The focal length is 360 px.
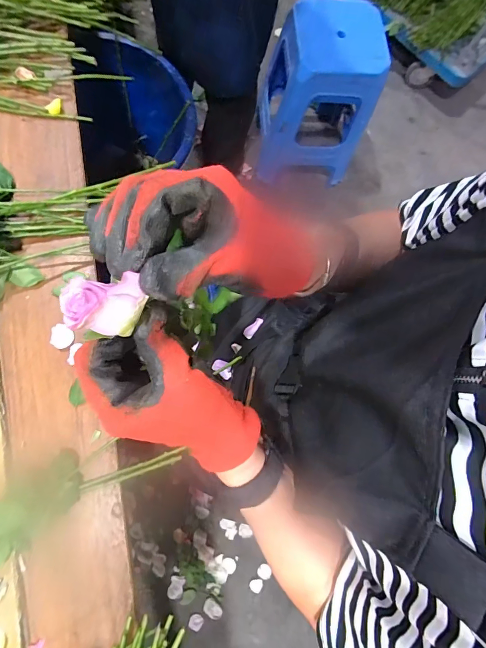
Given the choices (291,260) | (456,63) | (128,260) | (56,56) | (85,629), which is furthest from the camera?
(456,63)

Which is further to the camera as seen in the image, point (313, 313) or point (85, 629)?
point (85, 629)

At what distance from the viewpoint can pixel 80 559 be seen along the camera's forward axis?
0.47 m

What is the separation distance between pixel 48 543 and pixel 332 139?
1.79 meters

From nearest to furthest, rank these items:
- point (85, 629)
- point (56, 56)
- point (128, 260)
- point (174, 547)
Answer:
point (128, 260), point (85, 629), point (56, 56), point (174, 547)

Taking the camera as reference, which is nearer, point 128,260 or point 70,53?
point 128,260

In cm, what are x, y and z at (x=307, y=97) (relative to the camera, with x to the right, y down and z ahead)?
(21.2, -75.6, 123.4)

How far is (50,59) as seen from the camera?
2.117 ft

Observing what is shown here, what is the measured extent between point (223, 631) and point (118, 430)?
4.069 feet

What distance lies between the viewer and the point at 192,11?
36.59 inches

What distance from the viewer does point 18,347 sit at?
53.1cm

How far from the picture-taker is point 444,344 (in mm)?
236

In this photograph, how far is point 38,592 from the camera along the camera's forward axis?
1.510 ft

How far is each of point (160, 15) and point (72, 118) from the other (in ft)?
1.73

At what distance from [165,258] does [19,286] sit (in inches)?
17.89

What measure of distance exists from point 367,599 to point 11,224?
647mm

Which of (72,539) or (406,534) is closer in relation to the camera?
(406,534)

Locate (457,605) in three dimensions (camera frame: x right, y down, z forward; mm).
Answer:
(106, 140, 179)

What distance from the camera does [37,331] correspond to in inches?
21.34

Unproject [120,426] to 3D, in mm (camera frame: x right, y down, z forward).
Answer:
(-81, 68, 231)

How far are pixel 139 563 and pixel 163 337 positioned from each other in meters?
1.17

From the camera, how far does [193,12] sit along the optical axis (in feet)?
3.06

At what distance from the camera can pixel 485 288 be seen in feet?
0.79
